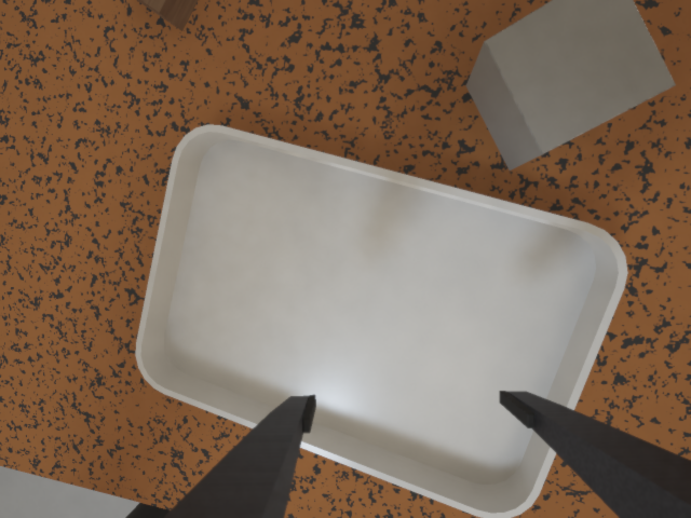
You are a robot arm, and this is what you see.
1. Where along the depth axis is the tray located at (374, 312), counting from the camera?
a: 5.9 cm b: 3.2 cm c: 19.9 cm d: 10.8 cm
c: 19.9 cm
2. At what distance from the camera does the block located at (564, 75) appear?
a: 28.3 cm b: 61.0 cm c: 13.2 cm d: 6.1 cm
c: 13.2 cm
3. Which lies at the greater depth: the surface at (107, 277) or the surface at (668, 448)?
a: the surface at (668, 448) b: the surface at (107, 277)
b: the surface at (107, 277)
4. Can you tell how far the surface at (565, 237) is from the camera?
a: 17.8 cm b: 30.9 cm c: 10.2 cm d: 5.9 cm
a: 17.8 cm
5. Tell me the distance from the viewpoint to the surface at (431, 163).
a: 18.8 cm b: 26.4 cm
a: 18.8 cm
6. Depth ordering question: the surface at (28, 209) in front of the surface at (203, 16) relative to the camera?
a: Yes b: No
b: No
